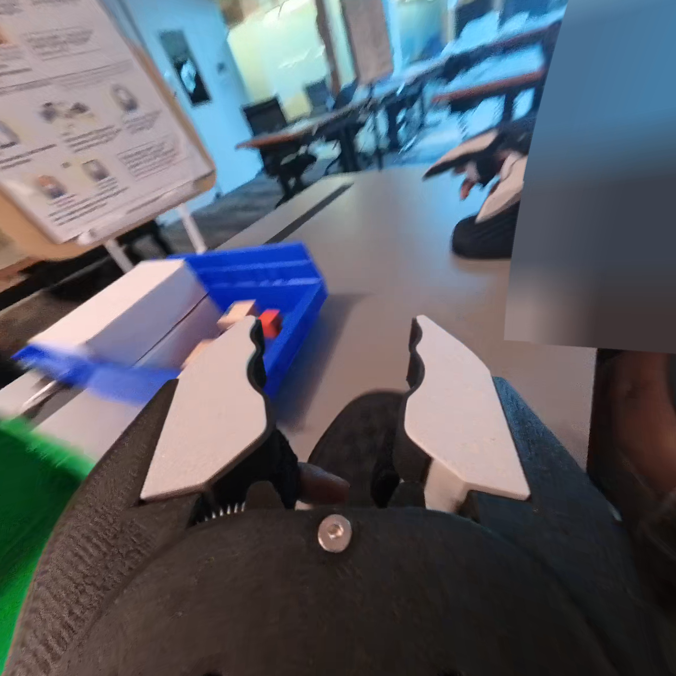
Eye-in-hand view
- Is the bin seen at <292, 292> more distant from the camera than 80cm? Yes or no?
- No.
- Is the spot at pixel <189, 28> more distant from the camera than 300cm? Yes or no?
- Yes.
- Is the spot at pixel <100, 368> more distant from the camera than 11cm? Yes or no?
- Yes.
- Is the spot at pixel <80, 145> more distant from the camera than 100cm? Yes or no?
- No.
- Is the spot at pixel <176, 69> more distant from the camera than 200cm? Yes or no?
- Yes.
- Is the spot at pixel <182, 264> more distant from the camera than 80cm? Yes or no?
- No.
